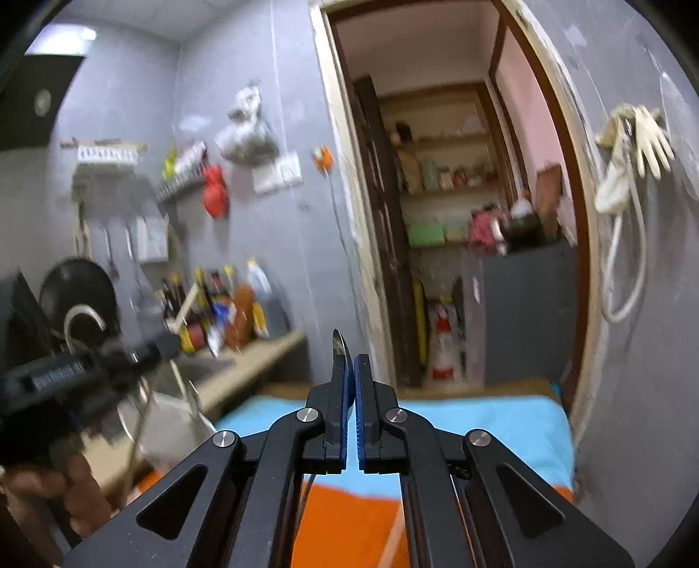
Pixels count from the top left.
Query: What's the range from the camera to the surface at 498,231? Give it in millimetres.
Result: The depth is 1197 millimetres.
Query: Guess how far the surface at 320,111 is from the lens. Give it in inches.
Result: It's roughly 26.3 inches from the lens.
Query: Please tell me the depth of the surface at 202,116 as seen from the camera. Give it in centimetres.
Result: 80.2 centimetres, roughly.
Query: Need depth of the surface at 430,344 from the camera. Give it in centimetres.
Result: About 172.0 centimetres.
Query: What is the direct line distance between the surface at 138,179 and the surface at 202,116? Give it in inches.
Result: They're about 14.3 inches apart.
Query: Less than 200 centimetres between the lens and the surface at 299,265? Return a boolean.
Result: true
